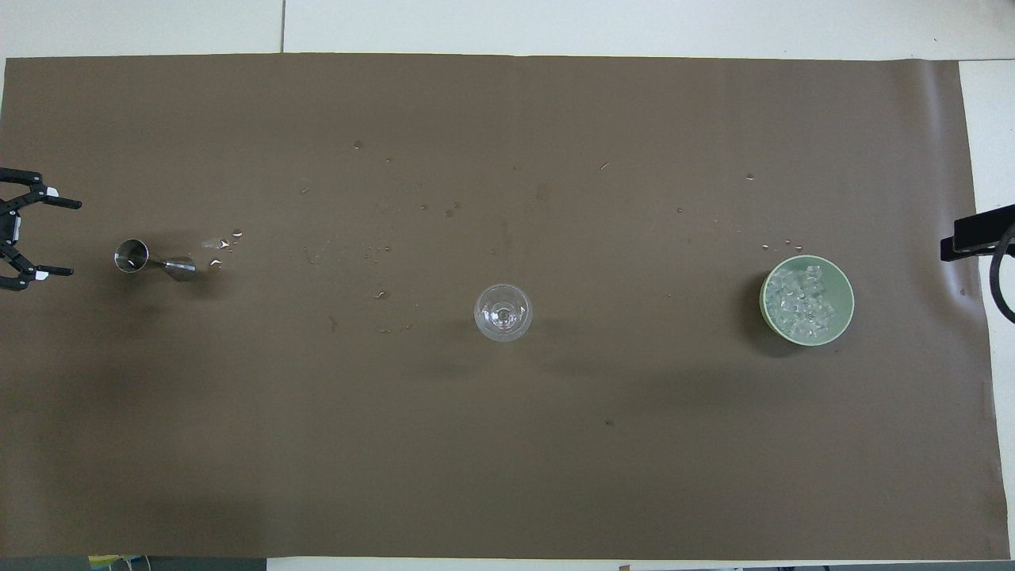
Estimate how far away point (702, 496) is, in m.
0.820
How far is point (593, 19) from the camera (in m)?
0.910
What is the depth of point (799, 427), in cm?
83.6
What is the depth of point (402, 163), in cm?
88.1
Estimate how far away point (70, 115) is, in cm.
89.0
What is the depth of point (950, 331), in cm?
84.7
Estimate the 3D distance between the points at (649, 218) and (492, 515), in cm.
52.3
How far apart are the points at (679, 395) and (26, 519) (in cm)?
100.0
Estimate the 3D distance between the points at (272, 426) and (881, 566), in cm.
94.1
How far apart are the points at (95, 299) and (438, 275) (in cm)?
53.7
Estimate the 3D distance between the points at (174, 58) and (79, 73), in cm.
16.1
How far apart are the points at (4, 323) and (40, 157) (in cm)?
27.3
